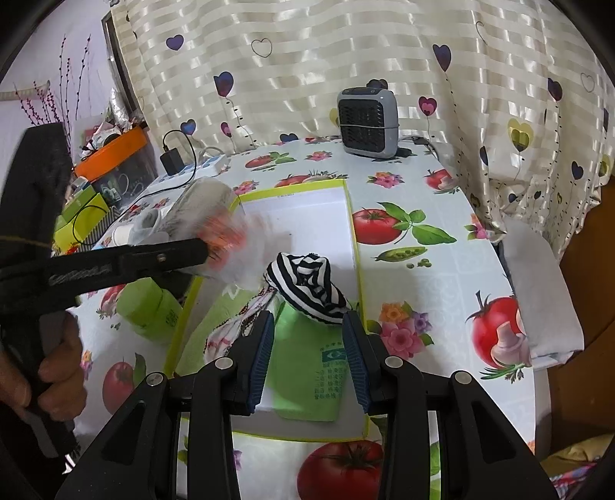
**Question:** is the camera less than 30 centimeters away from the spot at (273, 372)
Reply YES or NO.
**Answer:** YES

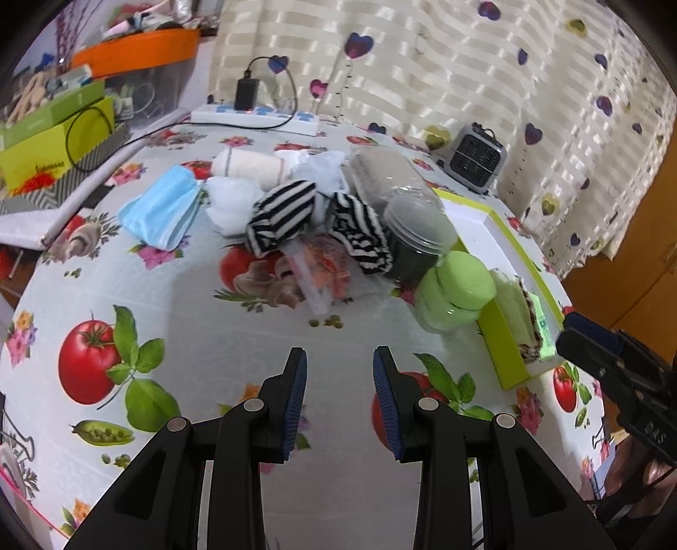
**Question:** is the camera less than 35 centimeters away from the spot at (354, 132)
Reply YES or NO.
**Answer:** NO

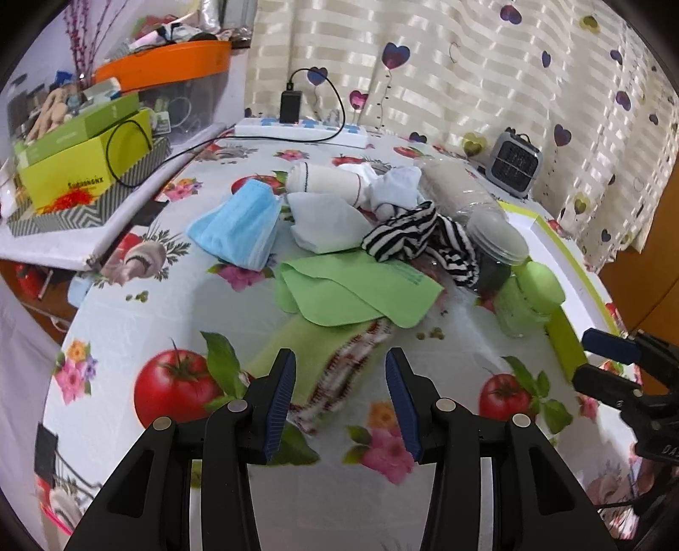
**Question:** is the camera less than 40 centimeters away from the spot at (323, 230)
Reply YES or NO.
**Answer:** YES

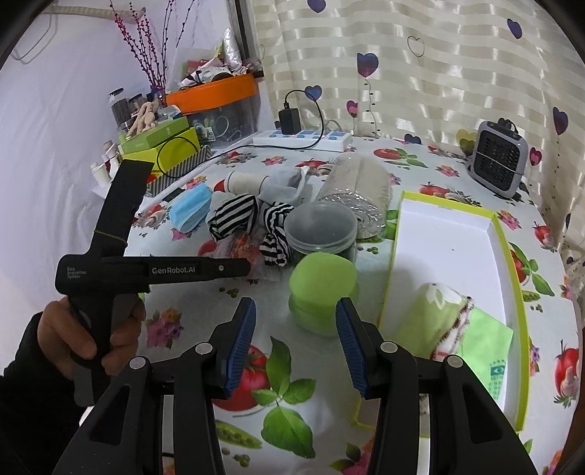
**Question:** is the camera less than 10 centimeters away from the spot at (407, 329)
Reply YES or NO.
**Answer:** NO

